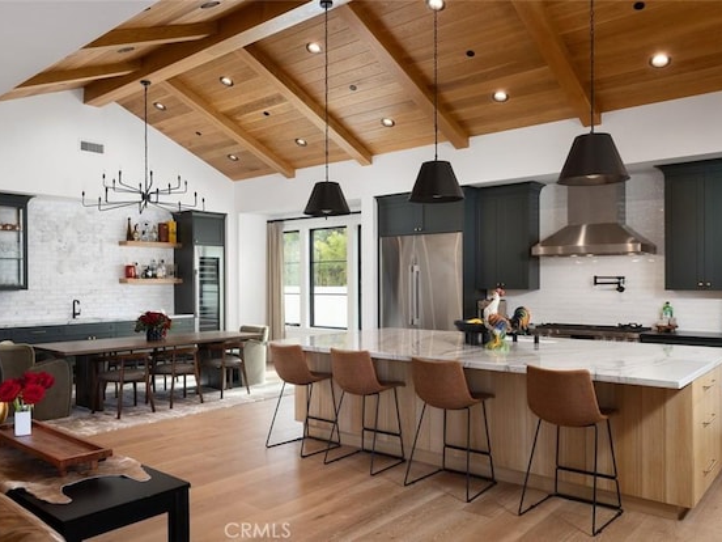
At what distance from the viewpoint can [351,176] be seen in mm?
8749

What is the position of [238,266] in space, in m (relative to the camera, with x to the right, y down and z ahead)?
(-2.10, -0.08, 10.50)

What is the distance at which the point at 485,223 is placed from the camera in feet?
25.2

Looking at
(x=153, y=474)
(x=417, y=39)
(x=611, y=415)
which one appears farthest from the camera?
(x=417, y=39)

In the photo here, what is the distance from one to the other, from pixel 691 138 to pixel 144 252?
776 cm

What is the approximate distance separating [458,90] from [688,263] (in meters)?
2.94

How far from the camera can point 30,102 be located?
793 centimetres

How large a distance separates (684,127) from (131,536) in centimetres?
584

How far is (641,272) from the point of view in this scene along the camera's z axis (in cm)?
679

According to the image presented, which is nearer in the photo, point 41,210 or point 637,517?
point 637,517

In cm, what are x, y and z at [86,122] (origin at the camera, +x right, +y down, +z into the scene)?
(-383, -208, 851)

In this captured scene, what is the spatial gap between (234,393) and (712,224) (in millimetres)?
5673

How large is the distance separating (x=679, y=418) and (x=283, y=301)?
801 centimetres

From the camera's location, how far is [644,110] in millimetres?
6197

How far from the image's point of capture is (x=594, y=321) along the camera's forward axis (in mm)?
7112

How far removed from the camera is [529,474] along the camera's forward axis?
13.8 ft

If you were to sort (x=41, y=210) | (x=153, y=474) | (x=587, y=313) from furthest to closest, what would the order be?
1. (x=41, y=210)
2. (x=587, y=313)
3. (x=153, y=474)

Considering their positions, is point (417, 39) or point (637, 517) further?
point (417, 39)

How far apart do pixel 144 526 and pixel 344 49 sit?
4.92 m

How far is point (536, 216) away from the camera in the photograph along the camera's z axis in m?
7.47

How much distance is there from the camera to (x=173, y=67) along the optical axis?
667cm

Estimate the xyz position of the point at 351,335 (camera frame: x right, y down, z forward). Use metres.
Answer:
(-0.09, 0.62, 5.87)

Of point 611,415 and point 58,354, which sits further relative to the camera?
point 58,354
